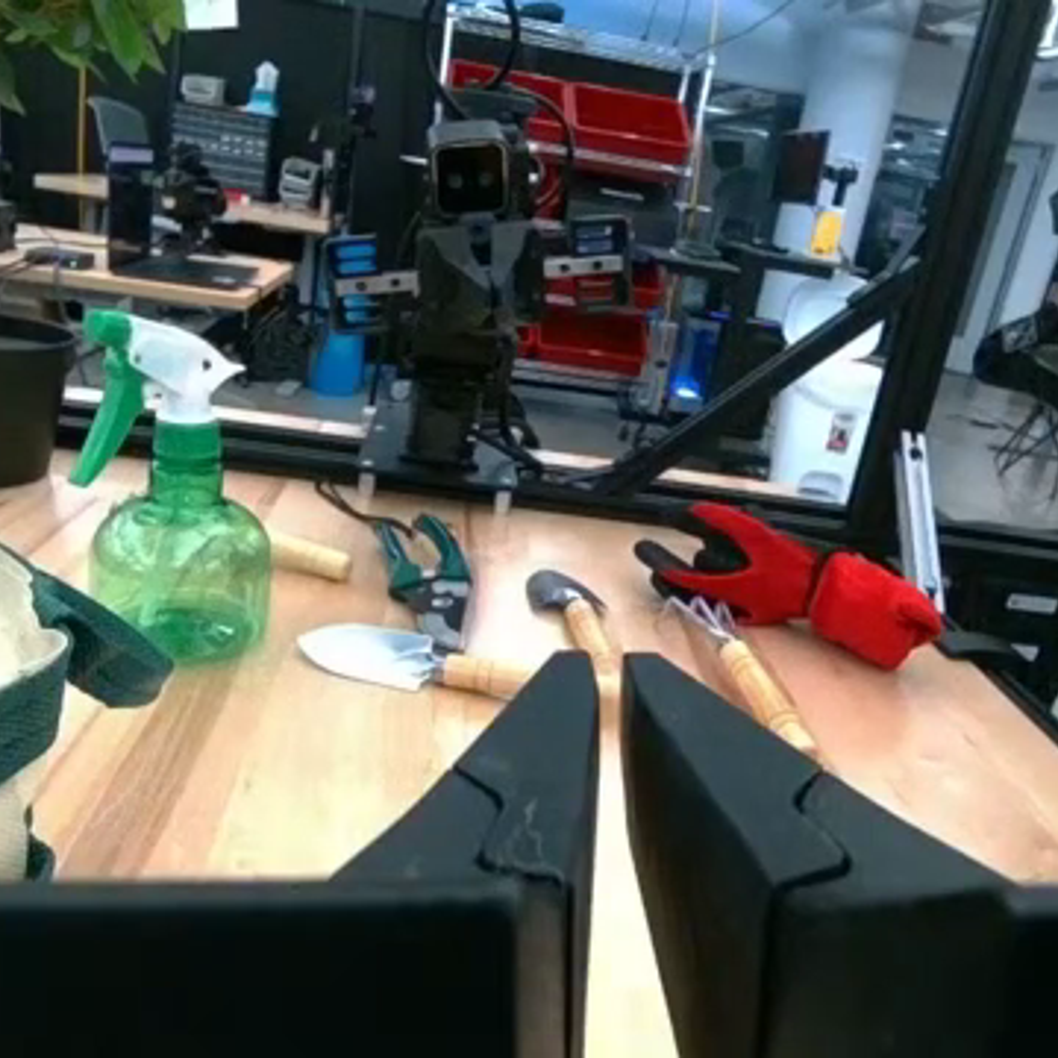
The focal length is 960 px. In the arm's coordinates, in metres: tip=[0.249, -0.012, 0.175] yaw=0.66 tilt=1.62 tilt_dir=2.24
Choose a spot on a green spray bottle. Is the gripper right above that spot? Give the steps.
Green spray bottle: pixel (180, 545)
Where the gripper would land: below the picture
Offset right in the picture ≈ -0.158 m
Offset up in the picture ≈ 0.334 m
Picture right, in the arm's axes = (cos(yaw), sin(yaw)) = (cos(0.66), sin(0.66)) = (0.790, 0.613)
Picture up, in the arm's axes = (-sin(yaw), cos(yaw)) = (-0.613, 0.790)
Move = offset right × picture right + offset up × picture up = -0.158 × (0.790, 0.613) + 0.334 × (-0.613, 0.790) = (-0.330, 0.167) m
Target = tip + move = (0.249, -0.012) + (-0.330, 0.167) = (-0.081, 0.155) m
Length of the move = √((-0.330)² + 0.167²) = 0.370 m
Lined up (within 0.02 m)? 0.370 ≥ 0.02, so no
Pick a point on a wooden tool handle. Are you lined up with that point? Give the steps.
Wooden tool handle: pixel (756, 680)
Where the gripper would land: below the picture
Offset right in the picture ≈ 0.140 m
Offset up in the picture ≈ 0.363 m
Picture right, in the arm's axes = (cos(yaw), sin(yaw)) = (cos(0.66), sin(0.66)) = (0.790, 0.613)
Picture up, in the arm's axes = (-sin(yaw), cos(yaw)) = (-0.613, 0.790)
Move = offset right × picture right + offset up × picture up = 0.140 × (0.790, 0.613) + 0.363 × (-0.613, 0.790) = (-0.112, 0.373) m
Target = tip + move = (0.249, -0.012) + (-0.112, 0.373) = (0.137, 0.361) m
Length of the move = √((-0.112)² + 0.373²) = 0.389 m
Lined up (within 0.02 m)? 0.389 ≥ 0.02, so no
